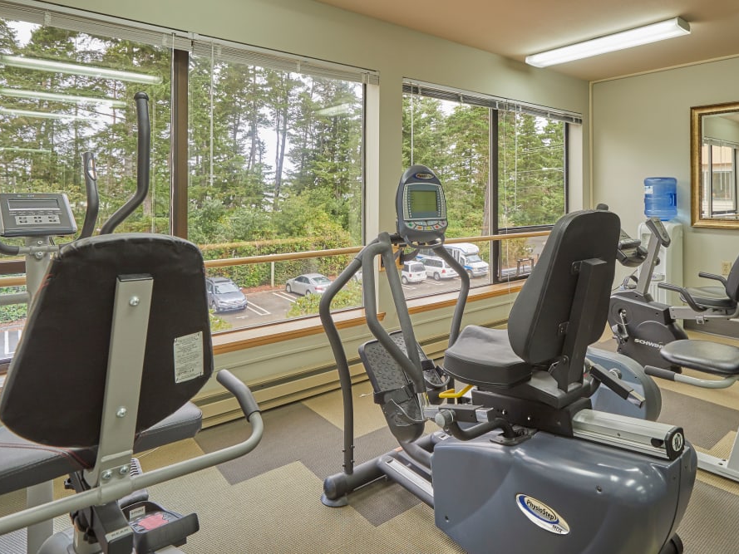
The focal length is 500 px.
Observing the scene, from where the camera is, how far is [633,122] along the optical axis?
526 cm

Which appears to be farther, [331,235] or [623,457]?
[331,235]

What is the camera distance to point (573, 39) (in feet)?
13.2

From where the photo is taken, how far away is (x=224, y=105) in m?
2.94

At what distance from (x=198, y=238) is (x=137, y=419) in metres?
2.01

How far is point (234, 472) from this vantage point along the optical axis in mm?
2324

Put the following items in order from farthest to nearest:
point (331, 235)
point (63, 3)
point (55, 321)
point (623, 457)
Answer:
point (331, 235) > point (63, 3) > point (623, 457) > point (55, 321)

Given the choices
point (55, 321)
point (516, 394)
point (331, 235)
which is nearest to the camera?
point (55, 321)

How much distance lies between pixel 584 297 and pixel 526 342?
234 millimetres

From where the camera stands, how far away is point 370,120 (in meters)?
3.65

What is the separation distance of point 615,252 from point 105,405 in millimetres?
1588

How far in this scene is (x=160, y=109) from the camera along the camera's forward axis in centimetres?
273

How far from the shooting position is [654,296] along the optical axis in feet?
15.7

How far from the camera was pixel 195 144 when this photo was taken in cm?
284

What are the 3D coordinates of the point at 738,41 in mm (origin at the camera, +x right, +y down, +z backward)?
(3055, -1949, -4184)

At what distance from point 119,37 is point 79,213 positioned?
929 millimetres

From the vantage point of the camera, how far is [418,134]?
397 centimetres

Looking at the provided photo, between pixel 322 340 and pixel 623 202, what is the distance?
12.8 ft

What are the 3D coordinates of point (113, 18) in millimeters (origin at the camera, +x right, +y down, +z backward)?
(-1283, -1295, -2457)

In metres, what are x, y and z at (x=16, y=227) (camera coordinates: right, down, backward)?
(-1.01, -0.14, -1.40)

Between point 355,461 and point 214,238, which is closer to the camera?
point 355,461

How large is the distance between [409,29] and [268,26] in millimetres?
1236

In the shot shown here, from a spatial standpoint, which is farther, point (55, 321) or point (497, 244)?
point (497, 244)
